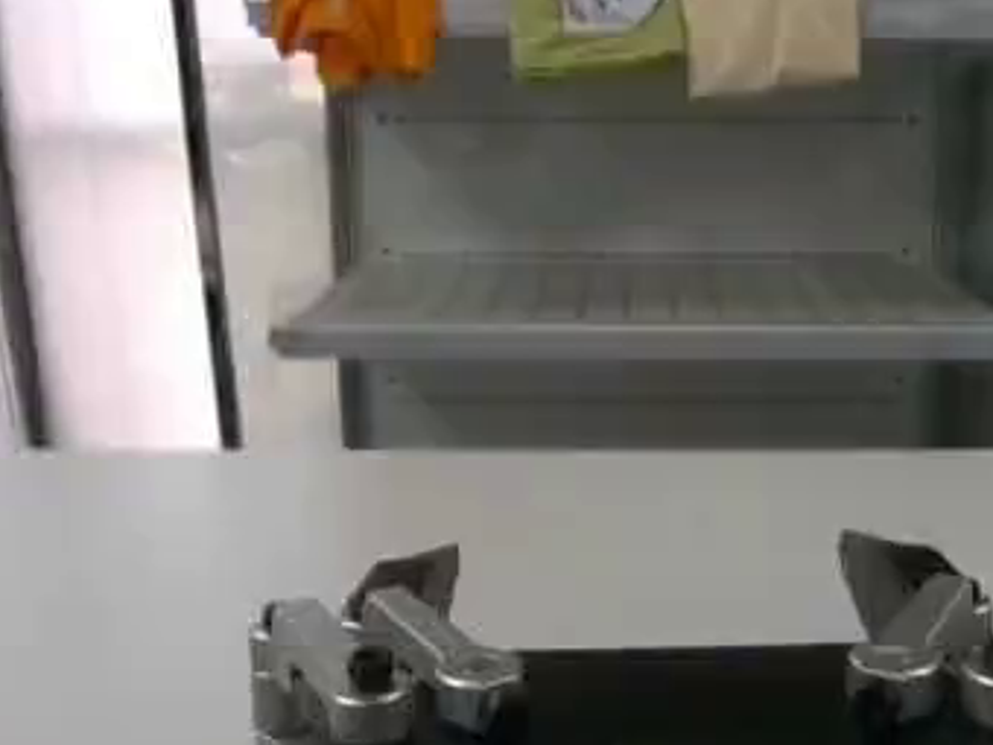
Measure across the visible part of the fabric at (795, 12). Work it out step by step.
Real span ≈ 18.6 cm
Opposite edges: (686, 24), (858, 6)
Apparent span = √((858 − 686)² + (24 − 6)²) = 173 px
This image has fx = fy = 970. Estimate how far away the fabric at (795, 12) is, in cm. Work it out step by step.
Distance = focal length × real span / apparent span = 970 × 18.6 / 173 = 104.3 cm
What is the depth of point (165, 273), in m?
1.73
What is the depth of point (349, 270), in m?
1.48
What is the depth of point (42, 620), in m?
0.41
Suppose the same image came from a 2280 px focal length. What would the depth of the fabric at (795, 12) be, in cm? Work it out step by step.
Distance = focal length × real span / apparent span = 2280 × 18.6 / 173 = 245.1 cm
